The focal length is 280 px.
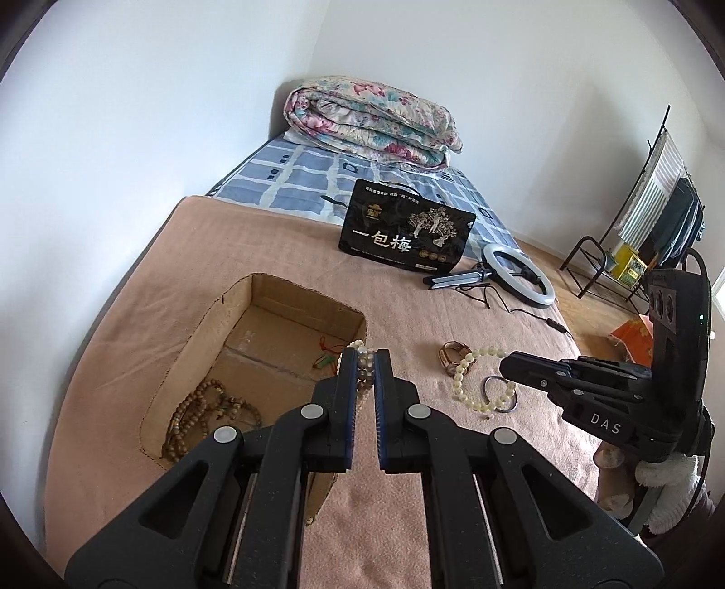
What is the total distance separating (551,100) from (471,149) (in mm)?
706

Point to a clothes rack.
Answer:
(653, 227)

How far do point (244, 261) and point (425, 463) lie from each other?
1.443 feet

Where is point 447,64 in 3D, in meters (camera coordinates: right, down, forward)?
(0.466, -1.217, 1.134)

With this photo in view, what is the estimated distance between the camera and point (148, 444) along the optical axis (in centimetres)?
16.6

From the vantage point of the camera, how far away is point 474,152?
4.892 ft

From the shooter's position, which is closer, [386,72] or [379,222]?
[379,222]

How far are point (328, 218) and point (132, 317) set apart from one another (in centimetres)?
45.8

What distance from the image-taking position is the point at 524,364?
0.171 meters

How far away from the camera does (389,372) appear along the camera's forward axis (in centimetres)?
10.3

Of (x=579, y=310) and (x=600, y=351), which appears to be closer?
(x=600, y=351)

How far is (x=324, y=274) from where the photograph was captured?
47.9cm

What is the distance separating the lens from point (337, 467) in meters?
0.068

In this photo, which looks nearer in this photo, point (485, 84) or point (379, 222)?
point (379, 222)

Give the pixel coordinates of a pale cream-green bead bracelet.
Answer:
(480, 378)

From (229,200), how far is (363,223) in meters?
0.335

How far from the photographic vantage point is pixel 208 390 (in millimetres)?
267

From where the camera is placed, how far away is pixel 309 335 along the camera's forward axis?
1.214ft

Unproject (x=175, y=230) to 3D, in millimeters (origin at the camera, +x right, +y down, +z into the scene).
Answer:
(-348, -101, 426)
